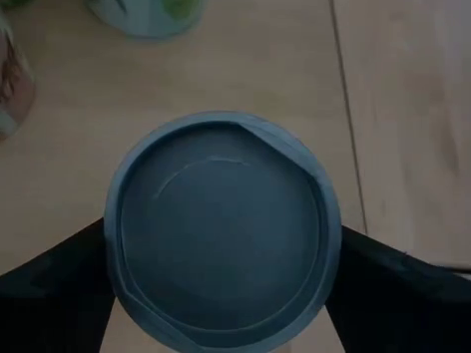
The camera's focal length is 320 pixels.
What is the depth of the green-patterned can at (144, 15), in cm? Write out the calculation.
True size ≈ 5.1 cm
Edges: (99, 15), (200, 15)
Size in the image = 200 - 99 = 101 px
Depth = focal length · true size / size in the image = 320 · 5.1 / 101 = 16.2 cm
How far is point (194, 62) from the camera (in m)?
0.167
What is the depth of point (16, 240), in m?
0.132
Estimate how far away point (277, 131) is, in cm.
9.0
